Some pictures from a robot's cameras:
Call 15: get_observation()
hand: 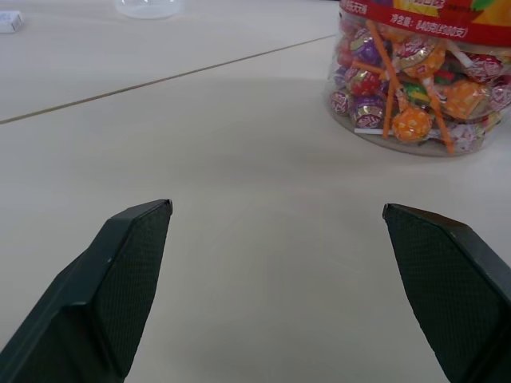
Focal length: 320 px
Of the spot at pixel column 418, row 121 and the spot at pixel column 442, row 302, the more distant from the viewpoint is the spot at pixel column 418, row 121.
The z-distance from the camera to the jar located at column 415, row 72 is 20 cm.
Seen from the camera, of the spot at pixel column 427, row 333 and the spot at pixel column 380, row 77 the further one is the spot at pixel column 380, row 77.
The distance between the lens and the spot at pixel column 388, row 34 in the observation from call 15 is 21 cm.
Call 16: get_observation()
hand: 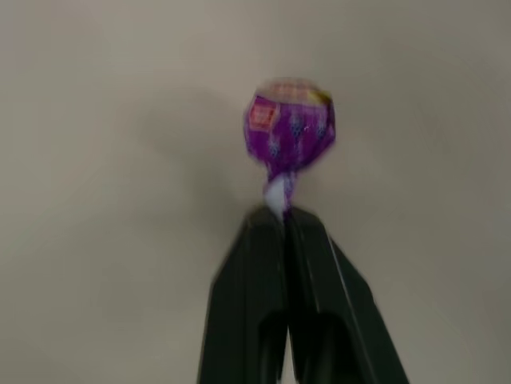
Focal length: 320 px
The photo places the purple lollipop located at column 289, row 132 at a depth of 9 cm.
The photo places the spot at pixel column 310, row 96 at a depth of 10 cm.
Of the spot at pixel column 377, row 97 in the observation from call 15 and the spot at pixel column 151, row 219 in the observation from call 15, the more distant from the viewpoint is the spot at pixel column 377, row 97 in the observation from call 15.
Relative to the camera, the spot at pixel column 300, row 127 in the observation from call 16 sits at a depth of 9 cm.
